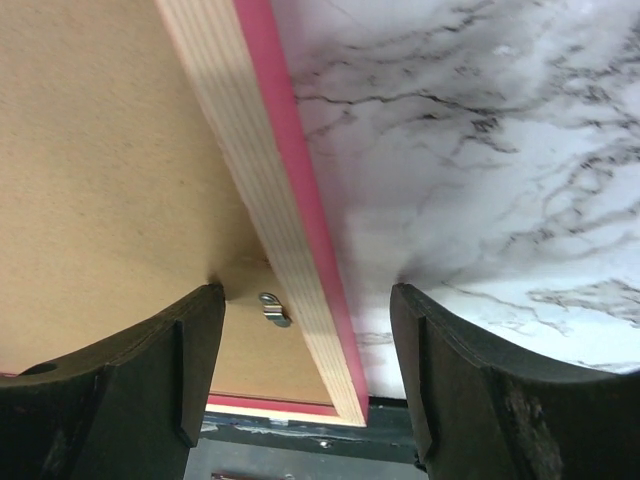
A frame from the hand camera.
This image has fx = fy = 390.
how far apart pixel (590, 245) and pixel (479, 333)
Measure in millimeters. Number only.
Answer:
57
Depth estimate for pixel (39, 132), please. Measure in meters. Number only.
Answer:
0.113
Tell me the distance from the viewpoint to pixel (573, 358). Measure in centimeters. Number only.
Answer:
17.2
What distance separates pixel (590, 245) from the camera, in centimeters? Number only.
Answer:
12.1
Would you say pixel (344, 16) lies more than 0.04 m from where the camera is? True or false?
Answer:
True.
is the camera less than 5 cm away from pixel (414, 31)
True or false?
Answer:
False.
